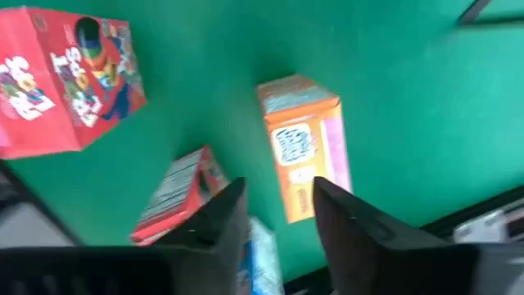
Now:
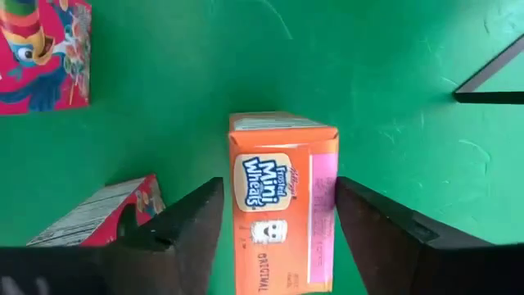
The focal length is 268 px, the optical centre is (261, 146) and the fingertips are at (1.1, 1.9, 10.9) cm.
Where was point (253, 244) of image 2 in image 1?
[292, 185]
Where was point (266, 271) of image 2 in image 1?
[304, 200]
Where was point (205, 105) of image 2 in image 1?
[235, 79]
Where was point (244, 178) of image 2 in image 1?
[279, 145]
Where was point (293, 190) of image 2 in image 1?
[314, 145]
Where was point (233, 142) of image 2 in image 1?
[267, 123]
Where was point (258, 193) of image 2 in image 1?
[290, 153]
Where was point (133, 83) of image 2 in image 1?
[174, 75]
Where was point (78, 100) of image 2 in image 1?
[140, 100]
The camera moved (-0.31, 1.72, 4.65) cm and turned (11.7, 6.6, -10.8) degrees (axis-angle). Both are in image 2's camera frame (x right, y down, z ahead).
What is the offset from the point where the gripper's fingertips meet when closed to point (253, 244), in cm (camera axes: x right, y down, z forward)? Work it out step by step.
Same point in image 1: (292, 185)
Lens distortion: small
With the camera's turn undone = (292, 185) rotated by (-11.7, -6.6, 10.8) degrees = (248, 245)
Disparity in x = 248 - 253 = -5 px, too small to triangulate
Depth by eye ≈ 10.1 cm
Right of the camera = (x - centre x) × depth / focal length = (253 - 261) × 10.1 / 268 = -0.3 cm
Down from the camera = (y - centre y) × depth / focal length = (244 - 146) × 10.1 / 268 = 3.7 cm
From the fingertips = (right, down, depth) - fingertips = (-0.3, 3.7, 10.1) - (1.1, 1.9, 10.9) = (-1.4, 1.8, -0.8) cm
Between the fingers? maybe
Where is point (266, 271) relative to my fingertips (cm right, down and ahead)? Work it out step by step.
Same point in image 1: (304, 200)
Lens distortion: small
With the camera's turn undone = (304, 200) rotated by (-11.7, -6.6, 10.8) degrees = (258, 264)
Disparity in x = 258 - 266 = -8 px, too small to triangulate
Depth by eye ≈ 10.3 cm
Right of the camera = (x - centre x) × depth / focal length = (266 - 261) × 10.3 / 268 = 0.2 cm
Down from the camera = (y - centre y) × depth / focal length = (271 - 146) × 10.3 / 268 = 4.8 cm
From the fingertips = (right, down, depth) - fingertips = (0.2, 4.8, 10.3) - (1.1, 1.9, 10.9) = (-0.9, 2.9, -0.6) cm
Between the fingers? no
